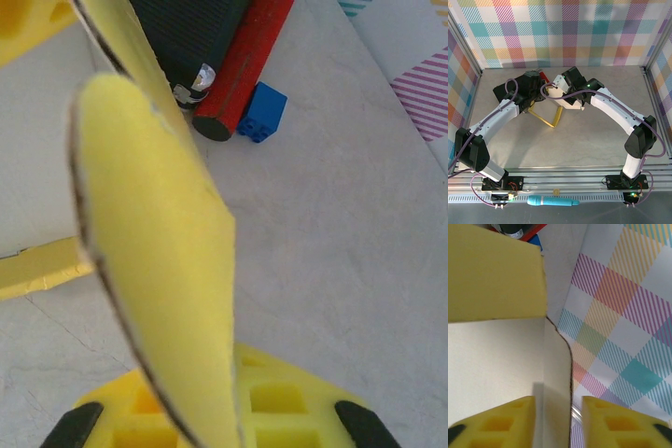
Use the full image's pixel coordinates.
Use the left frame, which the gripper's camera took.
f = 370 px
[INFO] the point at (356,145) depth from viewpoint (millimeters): 412
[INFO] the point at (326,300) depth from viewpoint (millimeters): 370
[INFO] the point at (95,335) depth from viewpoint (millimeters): 284
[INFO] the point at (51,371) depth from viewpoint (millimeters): 269
